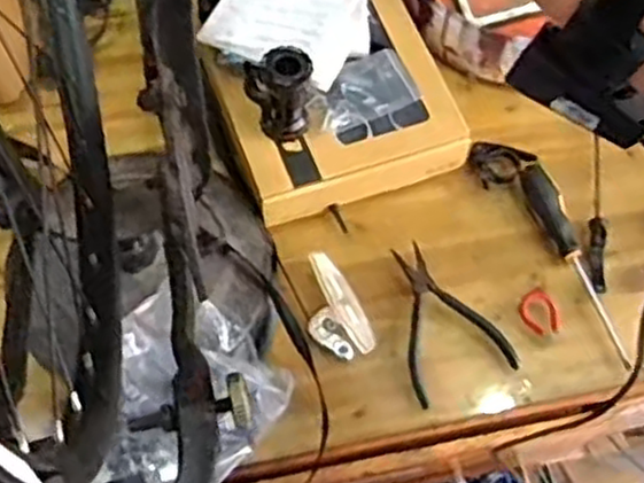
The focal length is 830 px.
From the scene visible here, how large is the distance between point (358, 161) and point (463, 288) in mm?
163

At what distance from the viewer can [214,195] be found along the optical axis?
32.33 inches

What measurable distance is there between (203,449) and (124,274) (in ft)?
1.199

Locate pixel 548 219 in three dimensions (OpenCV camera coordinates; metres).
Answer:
(0.232, -0.022, 0.849)

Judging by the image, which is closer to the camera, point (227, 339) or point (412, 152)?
point (227, 339)

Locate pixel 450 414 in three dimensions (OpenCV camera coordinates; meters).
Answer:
(0.119, 0.161, 0.769)

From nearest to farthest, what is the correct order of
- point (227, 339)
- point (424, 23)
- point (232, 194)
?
point (227, 339) < point (232, 194) < point (424, 23)

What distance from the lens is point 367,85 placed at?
0.849 meters

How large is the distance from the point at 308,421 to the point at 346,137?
0.285 m

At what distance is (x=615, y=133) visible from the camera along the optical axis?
397mm

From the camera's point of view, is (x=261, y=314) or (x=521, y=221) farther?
(x=521, y=221)

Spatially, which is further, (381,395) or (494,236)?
(494,236)

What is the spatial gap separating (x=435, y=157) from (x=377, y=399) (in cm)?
25.2

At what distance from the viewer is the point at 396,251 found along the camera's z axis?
2.701ft

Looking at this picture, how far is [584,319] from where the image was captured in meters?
0.818

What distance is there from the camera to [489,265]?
2.764 ft

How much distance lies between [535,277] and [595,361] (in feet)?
0.330

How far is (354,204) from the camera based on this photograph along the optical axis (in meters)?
0.856

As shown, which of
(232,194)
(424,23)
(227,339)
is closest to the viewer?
(227,339)

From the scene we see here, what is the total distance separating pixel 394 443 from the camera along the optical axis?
762 mm

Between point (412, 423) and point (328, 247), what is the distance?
0.191m

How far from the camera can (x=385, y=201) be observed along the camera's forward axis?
86.3 centimetres

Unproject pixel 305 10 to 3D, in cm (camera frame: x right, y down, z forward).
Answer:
(-1.6, -22.6, 81.5)
